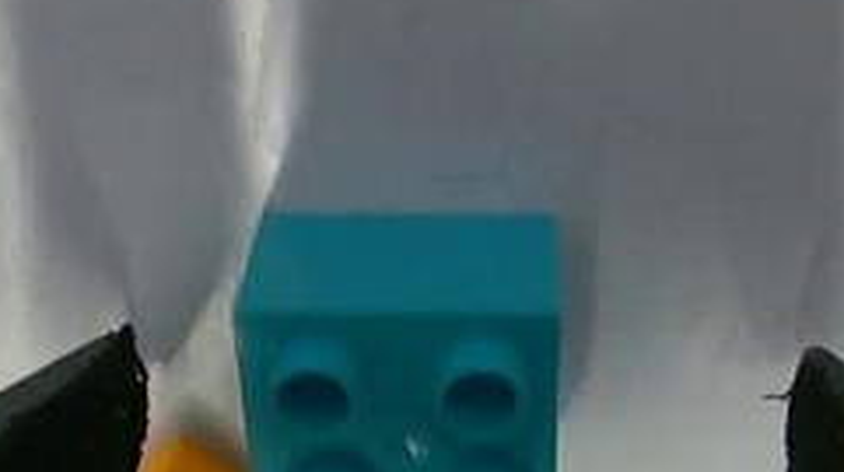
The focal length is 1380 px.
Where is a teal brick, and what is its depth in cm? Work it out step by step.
Position in the image: (404, 386)
Edges: (243, 386), (558, 386)
Apparent size = 558 - 243 = 315 px
True size ~ 3.1 cm
Distance = focal length * true size / apparent size = 1380 * 3.1 / 315 = 13.6 cm
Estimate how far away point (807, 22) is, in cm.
13.6
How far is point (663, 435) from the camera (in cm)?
16.2
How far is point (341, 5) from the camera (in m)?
0.14
